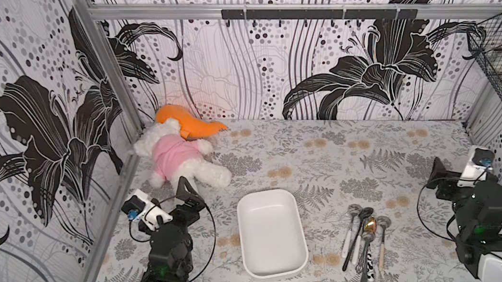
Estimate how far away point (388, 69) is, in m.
1.122
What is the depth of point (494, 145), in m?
1.146
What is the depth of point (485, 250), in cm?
62.1
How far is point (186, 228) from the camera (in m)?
0.751
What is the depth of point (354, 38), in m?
1.031
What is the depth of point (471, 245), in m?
0.639
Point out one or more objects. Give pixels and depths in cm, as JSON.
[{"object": "black bar on rail", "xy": [241, 14], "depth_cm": 92.7}, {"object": "orange plush toy", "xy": [190, 125], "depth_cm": 117.4}]
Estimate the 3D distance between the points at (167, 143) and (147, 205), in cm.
39.9
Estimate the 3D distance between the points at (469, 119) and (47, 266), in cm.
134.6
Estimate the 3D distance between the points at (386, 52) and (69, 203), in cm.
98.3
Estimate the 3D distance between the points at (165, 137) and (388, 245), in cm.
72.8
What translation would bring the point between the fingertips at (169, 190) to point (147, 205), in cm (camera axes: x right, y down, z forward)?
-0.4, 1.8, -12.1
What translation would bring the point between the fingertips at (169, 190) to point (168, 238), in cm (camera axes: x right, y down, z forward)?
6.1, 6.8, -18.8
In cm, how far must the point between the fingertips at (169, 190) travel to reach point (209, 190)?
25.7
